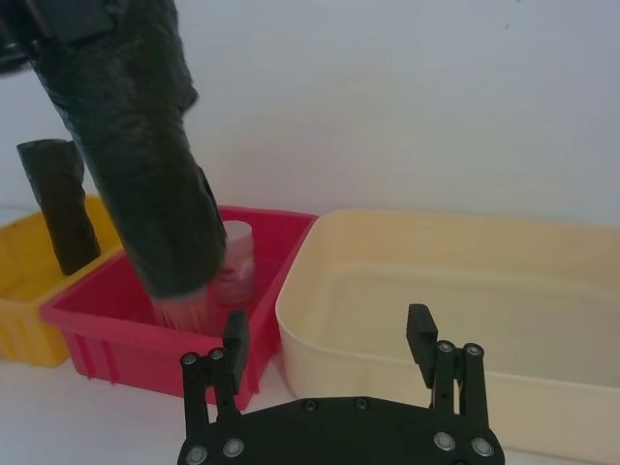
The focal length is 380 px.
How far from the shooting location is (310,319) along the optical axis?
0.379 metres

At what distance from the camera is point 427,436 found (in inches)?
4.02

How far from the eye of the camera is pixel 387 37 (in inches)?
15.12

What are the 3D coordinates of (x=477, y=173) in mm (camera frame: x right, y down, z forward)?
(190, -66, 426)

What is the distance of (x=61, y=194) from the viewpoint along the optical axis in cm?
41.2

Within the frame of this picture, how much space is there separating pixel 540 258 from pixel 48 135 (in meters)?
0.684

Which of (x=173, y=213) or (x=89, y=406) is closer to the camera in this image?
(x=173, y=213)

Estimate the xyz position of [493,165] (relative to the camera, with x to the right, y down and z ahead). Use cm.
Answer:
(20.3, -7.4, 41.6)

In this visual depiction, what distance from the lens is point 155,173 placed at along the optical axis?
177mm

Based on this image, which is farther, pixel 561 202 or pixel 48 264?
pixel 48 264

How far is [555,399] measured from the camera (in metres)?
0.214

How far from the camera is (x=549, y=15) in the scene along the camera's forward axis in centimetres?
33.4

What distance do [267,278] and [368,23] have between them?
0.290m

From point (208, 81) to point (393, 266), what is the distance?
12.54 inches

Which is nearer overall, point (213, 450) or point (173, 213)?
point (213, 450)

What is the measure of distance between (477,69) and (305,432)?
384 mm

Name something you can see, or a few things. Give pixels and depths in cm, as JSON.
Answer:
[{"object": "garbage bag", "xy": [136, 165], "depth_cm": 17.3}]

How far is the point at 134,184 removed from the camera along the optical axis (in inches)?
6.94
